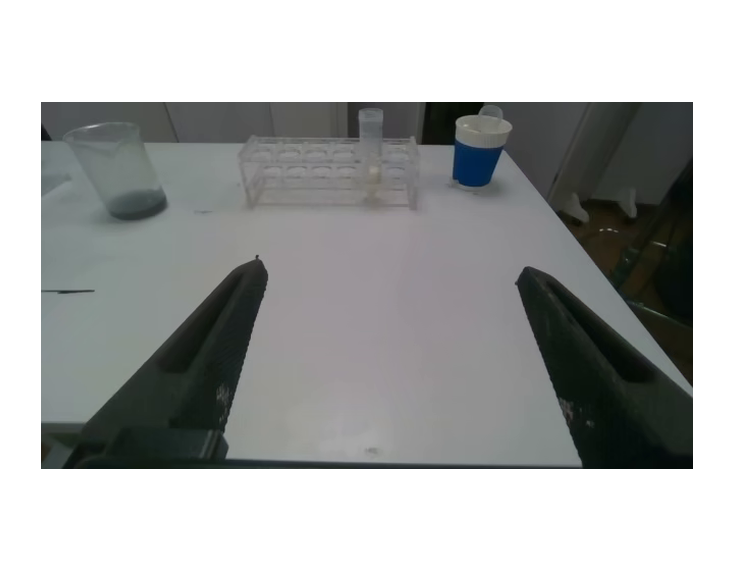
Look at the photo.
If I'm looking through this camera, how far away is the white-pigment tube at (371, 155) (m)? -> about 0.441m
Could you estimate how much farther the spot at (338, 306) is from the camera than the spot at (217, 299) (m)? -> about 0.233m
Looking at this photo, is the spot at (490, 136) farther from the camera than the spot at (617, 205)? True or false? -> false
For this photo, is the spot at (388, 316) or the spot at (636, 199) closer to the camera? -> the spot at (388, 316)
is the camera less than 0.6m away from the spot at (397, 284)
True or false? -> true
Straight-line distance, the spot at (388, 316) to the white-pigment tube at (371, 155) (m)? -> about 0.237m
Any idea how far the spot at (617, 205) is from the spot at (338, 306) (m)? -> about 2.101m
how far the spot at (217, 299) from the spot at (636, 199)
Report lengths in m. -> about 2.280m
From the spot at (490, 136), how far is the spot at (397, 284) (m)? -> about 0.262m
